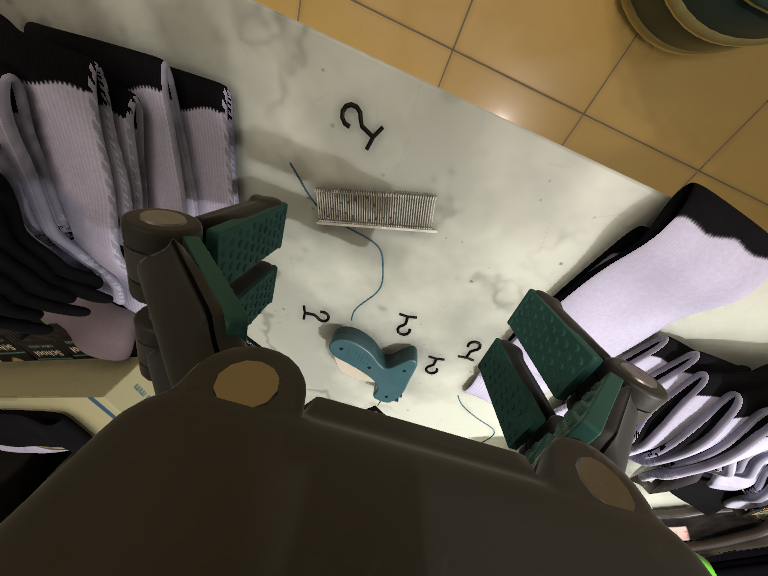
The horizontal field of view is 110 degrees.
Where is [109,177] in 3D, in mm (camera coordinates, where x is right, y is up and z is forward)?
(-165, 66, 163)

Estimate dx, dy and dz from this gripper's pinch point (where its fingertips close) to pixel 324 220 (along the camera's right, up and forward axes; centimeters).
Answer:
(-5.2, 5.6, 8.2)

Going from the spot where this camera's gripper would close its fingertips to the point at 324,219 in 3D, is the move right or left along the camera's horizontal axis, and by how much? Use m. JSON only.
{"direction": "left", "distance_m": 0.052}

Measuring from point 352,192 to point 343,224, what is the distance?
27 millimetres

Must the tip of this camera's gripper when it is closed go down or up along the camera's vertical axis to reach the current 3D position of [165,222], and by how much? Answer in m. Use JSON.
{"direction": "up", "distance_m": 0.019}

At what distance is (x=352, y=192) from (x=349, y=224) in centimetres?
2.5

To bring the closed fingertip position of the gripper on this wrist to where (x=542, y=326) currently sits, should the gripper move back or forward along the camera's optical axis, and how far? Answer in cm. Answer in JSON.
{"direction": "back", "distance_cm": 2.2}

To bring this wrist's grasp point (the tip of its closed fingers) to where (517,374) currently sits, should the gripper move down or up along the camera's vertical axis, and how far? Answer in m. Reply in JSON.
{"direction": "down", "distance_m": 0.033}

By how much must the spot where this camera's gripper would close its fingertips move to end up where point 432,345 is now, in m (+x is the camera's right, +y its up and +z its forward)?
(0.046, -0.057, 0.157)

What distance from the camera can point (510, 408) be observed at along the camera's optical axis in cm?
11.0

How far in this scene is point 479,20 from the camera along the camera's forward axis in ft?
2.21

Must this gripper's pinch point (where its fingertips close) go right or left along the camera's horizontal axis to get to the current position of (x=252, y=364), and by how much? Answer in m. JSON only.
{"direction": "left", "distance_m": 0.024}

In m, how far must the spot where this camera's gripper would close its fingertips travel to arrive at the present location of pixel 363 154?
0.12

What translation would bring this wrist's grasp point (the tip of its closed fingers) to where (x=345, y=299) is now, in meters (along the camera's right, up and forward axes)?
(-0.043, -0.008, 0.134)

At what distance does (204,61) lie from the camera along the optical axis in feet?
0.56

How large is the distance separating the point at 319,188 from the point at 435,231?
93 mm

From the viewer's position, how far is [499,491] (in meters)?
0.03

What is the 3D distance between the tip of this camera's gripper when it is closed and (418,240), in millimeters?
104

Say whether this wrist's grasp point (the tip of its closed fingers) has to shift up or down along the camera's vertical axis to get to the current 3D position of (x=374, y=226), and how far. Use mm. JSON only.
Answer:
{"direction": "up", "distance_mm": 52}

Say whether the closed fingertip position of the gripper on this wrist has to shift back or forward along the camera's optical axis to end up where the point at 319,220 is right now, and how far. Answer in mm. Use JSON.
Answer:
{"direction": "forward", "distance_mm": 86}
